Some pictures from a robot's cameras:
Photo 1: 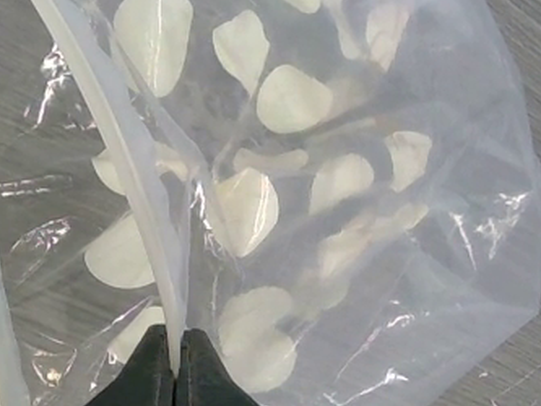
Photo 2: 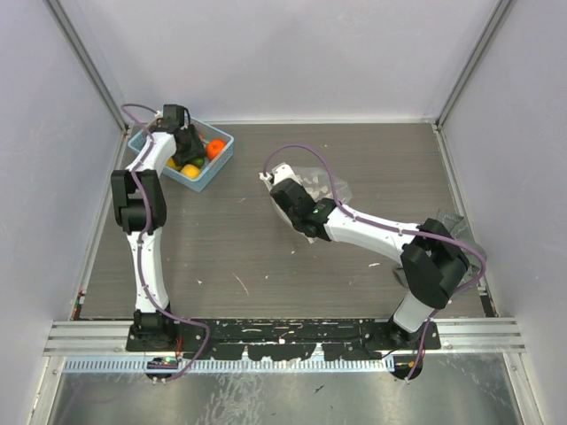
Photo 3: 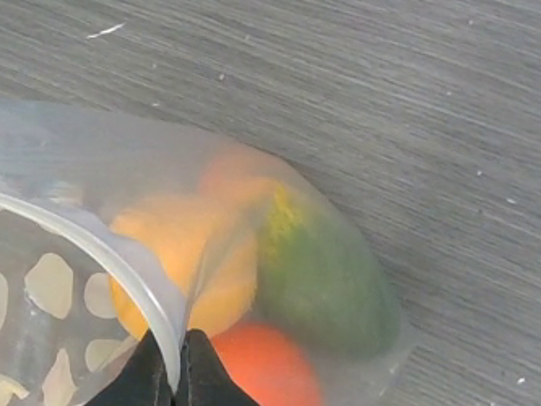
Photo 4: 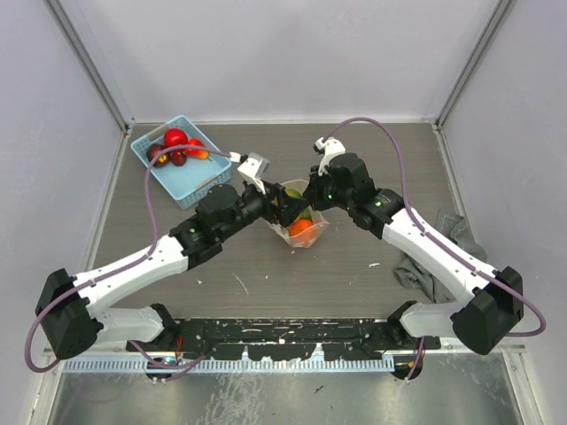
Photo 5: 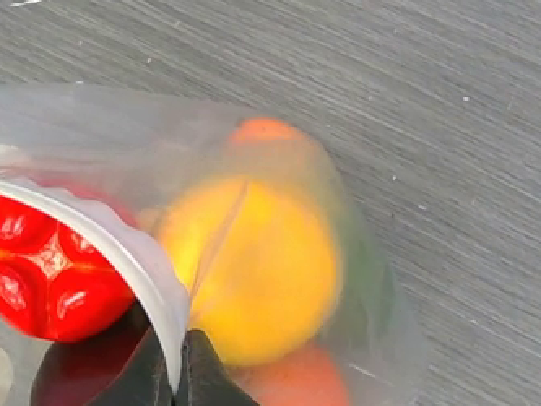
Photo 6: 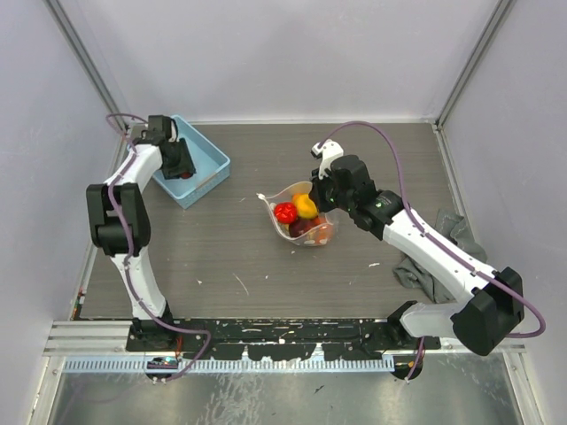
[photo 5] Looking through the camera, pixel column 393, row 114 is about 36.3 centimetres away.
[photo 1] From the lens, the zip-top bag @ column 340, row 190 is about 31.1 centimetres away.
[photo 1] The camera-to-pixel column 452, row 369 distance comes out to 32.2 centimetres.
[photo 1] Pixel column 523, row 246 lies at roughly 34.7 centimetres from the camera.
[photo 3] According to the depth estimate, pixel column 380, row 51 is 37.3 centimetres from the camera.
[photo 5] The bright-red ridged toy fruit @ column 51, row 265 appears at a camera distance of 21.5 centimetres.
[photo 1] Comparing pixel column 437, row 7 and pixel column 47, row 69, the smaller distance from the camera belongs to pixel column 47, row 69.
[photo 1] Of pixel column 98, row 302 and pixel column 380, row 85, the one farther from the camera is pixel column 380, row 85.
